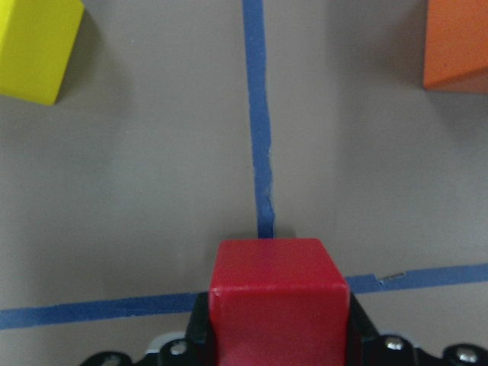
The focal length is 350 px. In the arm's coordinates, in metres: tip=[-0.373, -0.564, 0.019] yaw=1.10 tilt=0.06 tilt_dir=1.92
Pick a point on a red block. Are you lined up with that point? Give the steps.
Red block: at (279, 293)
Where the gripper would land: (273, 310)
Error right in the image ≈ -0.002 m
Error up in the image ≈ 0.021 m
Image right, in the arm's axes = (cos(yaw), sin(yaw)) = (cos(1.10), sin(1.10)) = (0.454, 0.891)
Image up, in the arm's axes = (-sin(yaw), cos(yaw)) = (-0.891, 0.454)
Move = error right × image right + error up × image up = -0.002 × (0.454, 0.891) + 0.021 × (-0.891, 0.454) = (-0.020, 0.008) m
Target = tip + move = (-0.373, -0.564) + (-0.020, 0.008) = (-0.393, -0.556) m
Length of the move = √((-0.020)² + 0.008²) = 0.022 m
Lined up (within 0.02 m)? 0.022 ≥ 0.02, so no
